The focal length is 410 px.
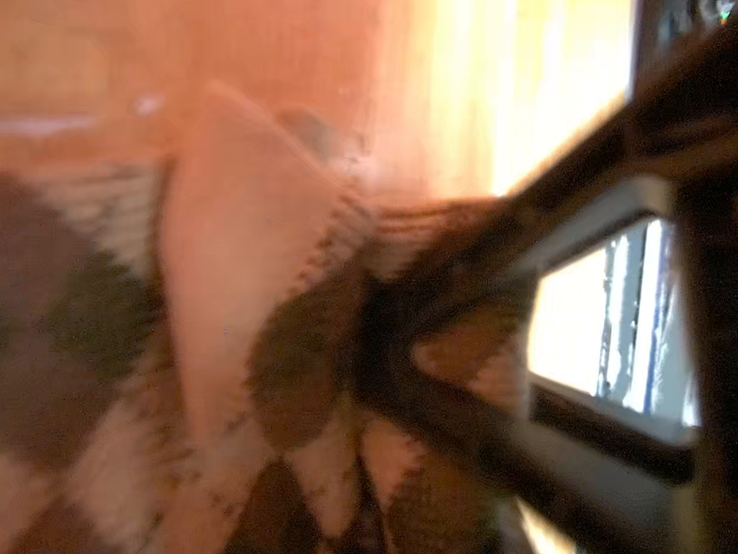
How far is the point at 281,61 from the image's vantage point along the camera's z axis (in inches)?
3.25

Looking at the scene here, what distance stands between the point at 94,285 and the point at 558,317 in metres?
0.13

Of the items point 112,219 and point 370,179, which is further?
point 370,179

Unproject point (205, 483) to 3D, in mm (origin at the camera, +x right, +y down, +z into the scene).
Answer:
(-29, 35, 80)

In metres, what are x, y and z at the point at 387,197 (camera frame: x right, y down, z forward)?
(0.005, -0.018, 0.098)

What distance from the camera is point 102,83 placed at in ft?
0.23

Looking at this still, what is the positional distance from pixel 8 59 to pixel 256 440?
0.213 ft

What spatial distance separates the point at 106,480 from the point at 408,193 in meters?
0.08

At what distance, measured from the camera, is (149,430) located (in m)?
0.08

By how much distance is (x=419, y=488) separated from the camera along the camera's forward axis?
7.5 cm

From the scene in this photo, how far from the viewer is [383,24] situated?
94mm

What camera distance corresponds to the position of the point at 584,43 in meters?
0.14

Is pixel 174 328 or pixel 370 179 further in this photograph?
pixel 370 179

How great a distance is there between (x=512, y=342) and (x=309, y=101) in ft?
0.20

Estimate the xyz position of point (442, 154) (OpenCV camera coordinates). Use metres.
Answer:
(0.020, -0.030, 0.106)

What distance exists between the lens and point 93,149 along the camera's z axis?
2.72 inches

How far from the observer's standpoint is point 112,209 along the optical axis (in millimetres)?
71

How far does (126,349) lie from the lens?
73 mm

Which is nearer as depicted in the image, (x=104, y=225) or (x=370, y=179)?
(x=104, y=225)

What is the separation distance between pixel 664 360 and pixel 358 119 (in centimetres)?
20.7

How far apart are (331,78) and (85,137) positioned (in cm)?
4.4
